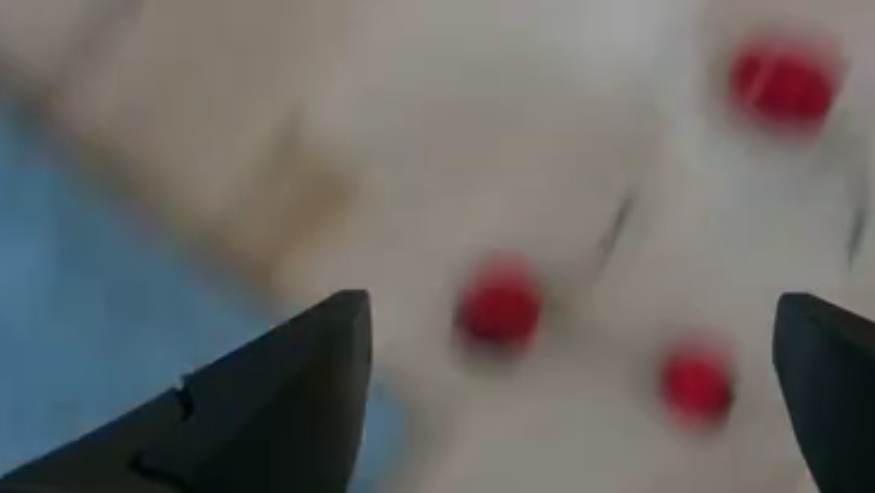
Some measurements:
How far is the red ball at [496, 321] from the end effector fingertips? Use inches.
3.1

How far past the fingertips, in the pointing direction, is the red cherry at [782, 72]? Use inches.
3.1

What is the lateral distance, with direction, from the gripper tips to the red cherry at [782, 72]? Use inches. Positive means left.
-2.1

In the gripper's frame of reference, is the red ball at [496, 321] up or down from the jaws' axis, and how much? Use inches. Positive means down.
1.5

